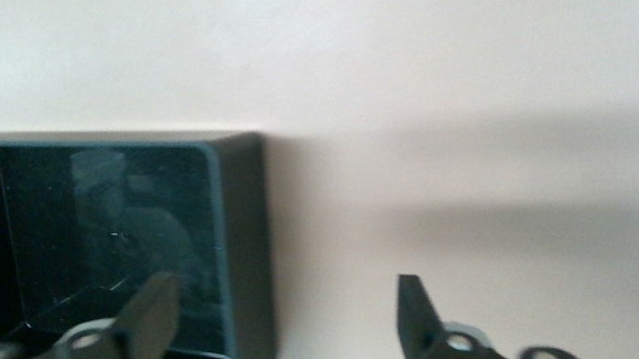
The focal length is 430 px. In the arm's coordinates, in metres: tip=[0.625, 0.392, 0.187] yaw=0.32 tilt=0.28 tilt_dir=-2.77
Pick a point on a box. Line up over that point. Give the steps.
Box: pixel (73, 216)
Going straight down, the gripper lands at: (369, 178)
Offset right in the picture ≈ -0.293 m
Offset up in the picture ≈ -0.051 m
Picture right, in the arm's axes = (cos(yaw), sin(yaw)) = (cos(0.32), sin(0.32)) = (0.949, 0.315)
Picture up, in the arm's axes = (-sin(yaw), cos(yaw)) = (-0.315, 0.949)
Move = offset right * picture right + offset up * picture up = -0.293 * (0.949, 0.315) + (-0.051) * (-0.315, 0.949) = (-0.262, -0.141) m
Goal = tip + move = (0.625, 0.392) + (-0.262, -0.141) = (0.363, 0.251) m
Distance to move = sqrt((-0.262)^2 + (-0.141)^2) = 0.298 m
Already lined up (within 0.02 m)? 0.298 >= 0.02, so no
